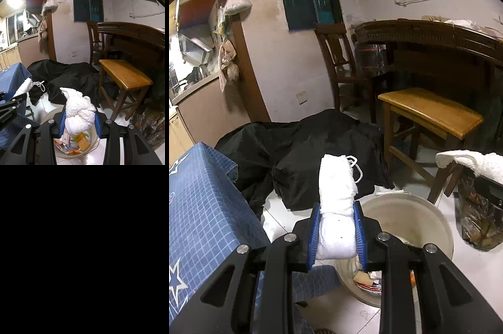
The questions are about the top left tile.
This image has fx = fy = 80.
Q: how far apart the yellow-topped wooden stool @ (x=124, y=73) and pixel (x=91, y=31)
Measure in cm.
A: Approximately 119.8 centimetres
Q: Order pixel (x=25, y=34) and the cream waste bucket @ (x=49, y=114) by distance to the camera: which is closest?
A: The cream waste bucket @ (x=49, y=114)
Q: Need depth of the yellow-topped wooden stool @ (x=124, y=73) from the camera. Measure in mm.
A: Approximately 385 millimetres
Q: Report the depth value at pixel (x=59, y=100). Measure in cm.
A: Approximately 75.0 centimetres
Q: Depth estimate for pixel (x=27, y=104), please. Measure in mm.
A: Approximately 763 millimetres
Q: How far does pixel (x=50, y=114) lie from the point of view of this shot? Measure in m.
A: Approximately 0.325 metres
